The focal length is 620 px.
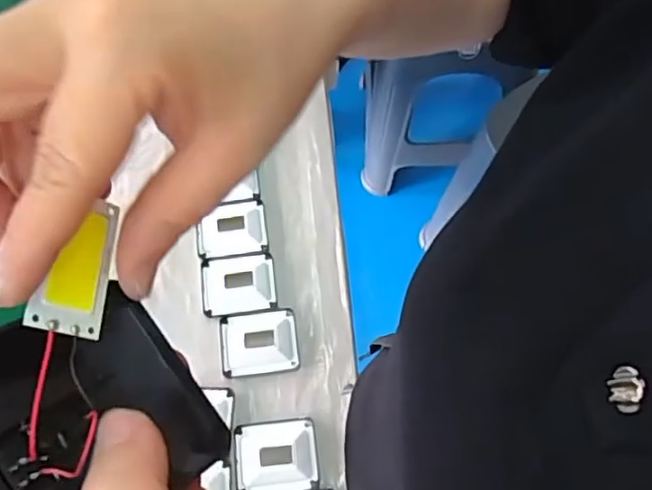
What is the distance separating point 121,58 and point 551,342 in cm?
17.3

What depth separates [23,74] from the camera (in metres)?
0.158

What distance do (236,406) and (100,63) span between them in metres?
0.526

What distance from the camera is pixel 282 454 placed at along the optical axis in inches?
23.65

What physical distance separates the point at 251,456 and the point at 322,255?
0.225 metres

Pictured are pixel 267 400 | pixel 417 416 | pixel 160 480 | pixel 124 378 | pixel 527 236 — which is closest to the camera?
pixel 160 480

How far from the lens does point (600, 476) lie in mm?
199

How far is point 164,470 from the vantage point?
15.0 centimetres

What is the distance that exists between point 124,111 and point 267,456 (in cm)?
50.2

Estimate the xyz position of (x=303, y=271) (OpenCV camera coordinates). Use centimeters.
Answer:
(-2.5, 3.0, 68.8)

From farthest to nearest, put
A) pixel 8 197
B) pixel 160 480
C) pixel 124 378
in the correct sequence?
pixel 124 378 → pixel 8 197 → pixel 160 480

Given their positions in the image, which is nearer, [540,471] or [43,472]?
[43,472]

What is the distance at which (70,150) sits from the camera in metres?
0.155

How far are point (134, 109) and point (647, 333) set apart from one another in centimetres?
16.7

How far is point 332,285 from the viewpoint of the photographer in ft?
2.265

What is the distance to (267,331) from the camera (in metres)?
0.651

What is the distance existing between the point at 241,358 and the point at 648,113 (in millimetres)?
509

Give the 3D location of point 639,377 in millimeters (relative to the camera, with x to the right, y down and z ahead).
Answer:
(98, 42, 194)

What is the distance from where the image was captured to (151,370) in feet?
0.692

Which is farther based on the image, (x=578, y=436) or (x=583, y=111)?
(x=583, y=111)

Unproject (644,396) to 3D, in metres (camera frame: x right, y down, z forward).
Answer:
(0.099, 0.047, 0.192)

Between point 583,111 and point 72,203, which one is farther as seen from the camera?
point 583,111

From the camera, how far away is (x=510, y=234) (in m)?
0.257
